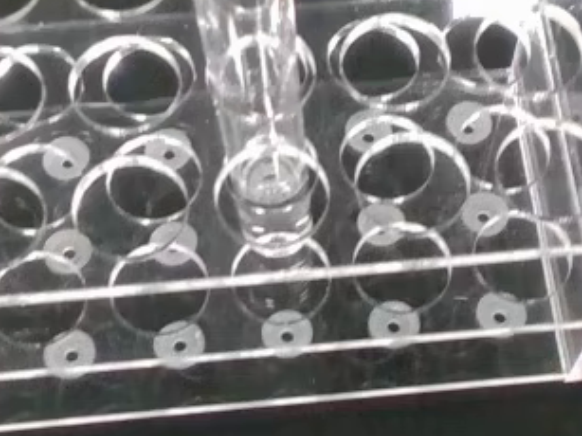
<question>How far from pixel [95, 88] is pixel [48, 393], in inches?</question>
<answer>2.8</answer>
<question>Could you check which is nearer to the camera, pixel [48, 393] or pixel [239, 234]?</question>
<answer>pixel [239, 234]</answer>
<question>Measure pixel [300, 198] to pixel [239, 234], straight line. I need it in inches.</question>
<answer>0.5</answer>
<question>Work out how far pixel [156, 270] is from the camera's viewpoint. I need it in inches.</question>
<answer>8.2</answer>
